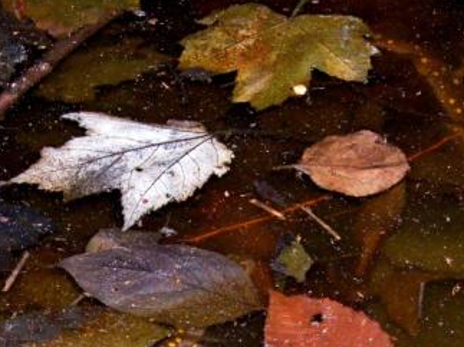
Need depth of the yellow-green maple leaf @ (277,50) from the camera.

~25.0 inches

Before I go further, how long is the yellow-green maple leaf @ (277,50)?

~3.5 inches

